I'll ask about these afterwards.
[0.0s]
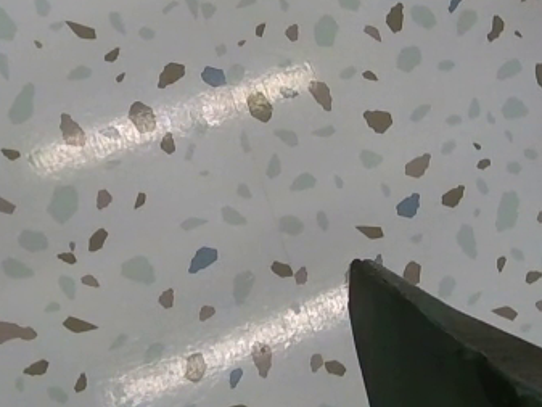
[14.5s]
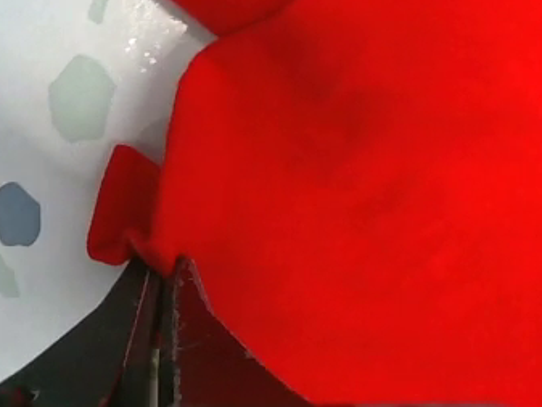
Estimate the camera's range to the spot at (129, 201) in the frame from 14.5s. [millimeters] Roughly 147 millimetres from the viewpoint.
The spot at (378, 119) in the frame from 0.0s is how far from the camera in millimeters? The depth is 401 millimetres.
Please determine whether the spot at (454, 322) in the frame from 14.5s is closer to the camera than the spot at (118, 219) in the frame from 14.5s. nope
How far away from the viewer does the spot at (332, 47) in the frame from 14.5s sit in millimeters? Close to 147 millimetres.
